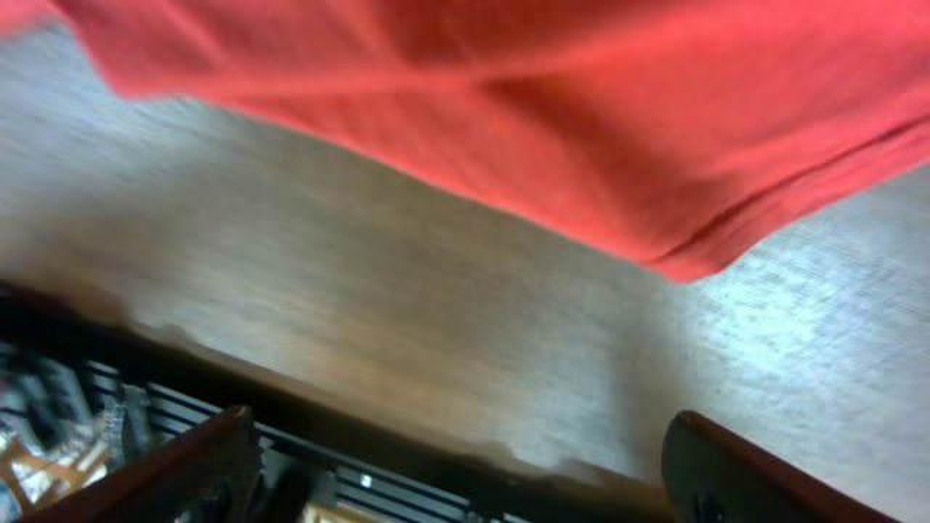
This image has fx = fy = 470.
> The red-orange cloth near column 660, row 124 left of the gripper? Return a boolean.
false
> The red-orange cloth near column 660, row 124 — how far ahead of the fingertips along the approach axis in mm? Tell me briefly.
Around 83 millimetres forward.
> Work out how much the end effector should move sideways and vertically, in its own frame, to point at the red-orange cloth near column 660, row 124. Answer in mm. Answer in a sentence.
Shift 63 millimetres right and 48 millimetres up.
